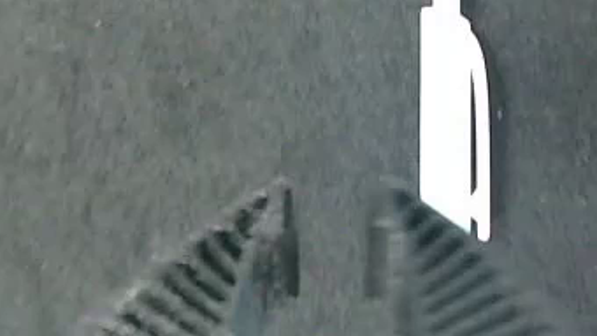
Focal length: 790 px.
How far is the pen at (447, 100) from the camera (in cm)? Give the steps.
Actual size ≈ 1.5 cm
Edges: (420, 100), (487, 100)
Size in the image = 487 - 420 = 67 px
Depth = focal length × actual size / size in the image = 790 × 1.5 / 67 = 17.7 cm
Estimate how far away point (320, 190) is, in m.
0.18
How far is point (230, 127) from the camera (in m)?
0.18
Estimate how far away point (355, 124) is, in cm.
18.2
